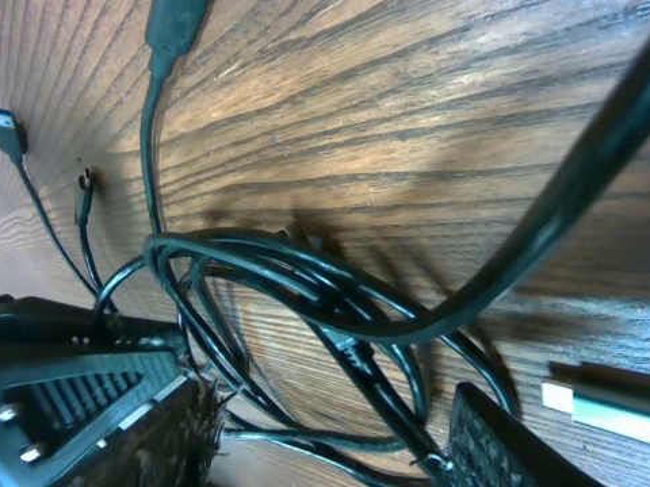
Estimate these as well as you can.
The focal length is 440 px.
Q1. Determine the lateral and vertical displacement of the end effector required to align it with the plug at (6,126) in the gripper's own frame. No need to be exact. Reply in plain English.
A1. It's 20 centimetres to the left and 3 centimetres up.

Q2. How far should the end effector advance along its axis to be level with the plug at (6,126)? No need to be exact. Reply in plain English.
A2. Around 19 centimetres to go.

